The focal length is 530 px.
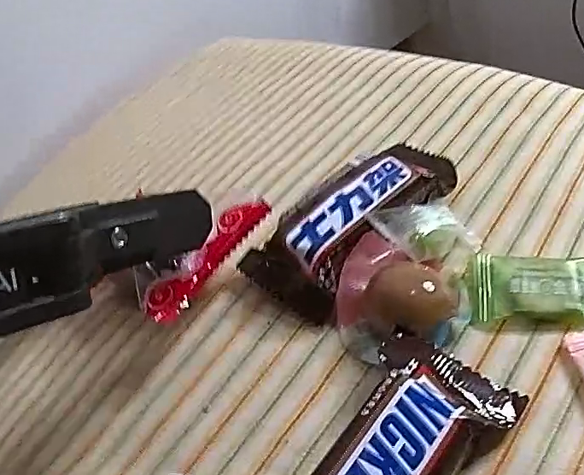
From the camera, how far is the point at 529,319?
0.142 metres

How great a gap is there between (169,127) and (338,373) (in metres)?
0.196

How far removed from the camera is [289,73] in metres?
0.299

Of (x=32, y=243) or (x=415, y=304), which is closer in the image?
(x=32, y=243)

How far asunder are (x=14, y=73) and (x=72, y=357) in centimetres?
21.9

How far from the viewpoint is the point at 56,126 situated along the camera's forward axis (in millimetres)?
341

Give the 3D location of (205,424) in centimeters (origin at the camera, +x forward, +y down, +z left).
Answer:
(14.9, 5.4, 2.7)

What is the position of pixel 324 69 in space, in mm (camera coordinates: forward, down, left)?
(289, -96, -16)

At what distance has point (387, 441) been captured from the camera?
110 millimetres

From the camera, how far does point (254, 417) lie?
14.7cm

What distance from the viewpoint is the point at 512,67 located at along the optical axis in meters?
0.555

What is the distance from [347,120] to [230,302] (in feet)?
0.360

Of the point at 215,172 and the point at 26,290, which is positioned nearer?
the point at 26,290

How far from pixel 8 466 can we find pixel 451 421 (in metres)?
0.154

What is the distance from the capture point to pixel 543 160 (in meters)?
0.190

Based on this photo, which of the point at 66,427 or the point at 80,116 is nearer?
the point at 66,427

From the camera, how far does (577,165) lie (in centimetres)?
18.4
